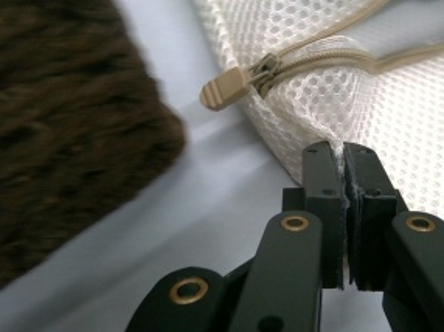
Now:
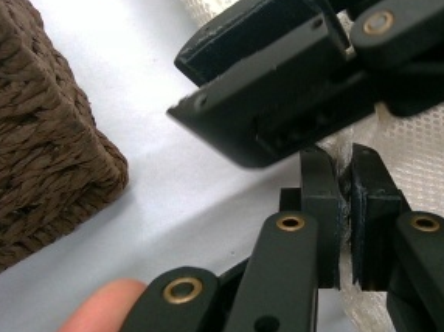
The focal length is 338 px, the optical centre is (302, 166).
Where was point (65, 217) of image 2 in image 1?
[133, 182]
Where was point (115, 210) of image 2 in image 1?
[175, 175]
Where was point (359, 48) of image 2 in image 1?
moved
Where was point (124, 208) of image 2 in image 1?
[184, 173]
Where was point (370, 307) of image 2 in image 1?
out of view
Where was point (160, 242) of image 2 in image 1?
[225, 206]
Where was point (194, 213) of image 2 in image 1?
[256, 175]
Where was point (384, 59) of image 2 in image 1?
moved
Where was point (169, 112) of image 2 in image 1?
moved
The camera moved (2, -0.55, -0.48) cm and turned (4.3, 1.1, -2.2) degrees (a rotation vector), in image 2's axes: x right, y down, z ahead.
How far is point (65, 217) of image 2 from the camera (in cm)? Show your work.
Match in image 1: (133, 182)
Lens distortion: small
With the camera's turn undone = (133, 182) rotated by (-4.3, -1.1, 2.2) degrees = (123, 201)
Parallax in x = 123 - 65 = 58 px
Pixels from centre = 123 - 302 = -179 px
Depth = (focal length × move right - pixels from centre × move ahead) / parallax = (338 × 2 - (-179) × (-0.48)) / 58 = (676 - 85.92) / 58 = 590.08 / 58 = 10.2 cm
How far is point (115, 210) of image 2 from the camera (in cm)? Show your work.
Match in image 1: (175, 175)
Lens distortion: small
With the camera's turn undone = (175, 175) rotated by (-4.3, -1.1, 2.2) degrees = (166, 196)
Parallax in x = 166 - 115 = 51 px
Pixels from centre = 166 - 302 = -136 px
Depth = (focal length × move right - pixels from centre × move ahead) / parallax = (338 × 2 - (-136) × (-0.48)) / 51 = (676 - 65.28) / 51 = 610.72 / 51 = 12.0 cm
